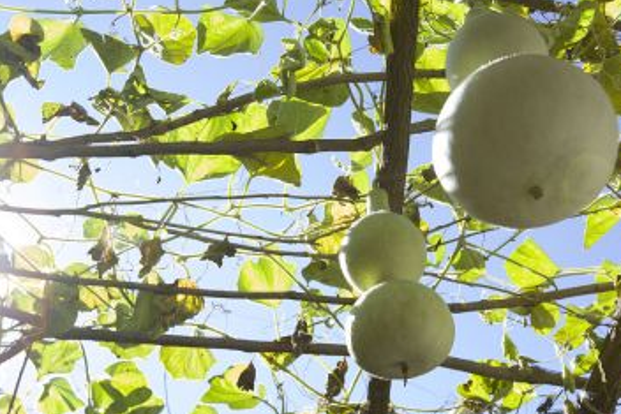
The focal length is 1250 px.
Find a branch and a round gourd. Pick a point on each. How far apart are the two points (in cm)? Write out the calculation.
Branch: pixel (343, 349), depth: about 227.9 cm
Round gourd: pixel (526, 141), depth: about 135.7 cm
Offset in the image plane: about 38.6 cm
Depth offset = 227.9 - 135.7 = 92.2 cm
Straight-line distance = sqrt(offset in the image plane^2 + depth offset^2) = sqrt(38.6^2 + 92.2^2) = 100.0 cm
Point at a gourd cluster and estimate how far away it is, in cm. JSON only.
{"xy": [392, 298], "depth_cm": 163.1}
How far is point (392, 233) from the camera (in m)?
1.74
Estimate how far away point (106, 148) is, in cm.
186.2
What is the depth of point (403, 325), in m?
1.61
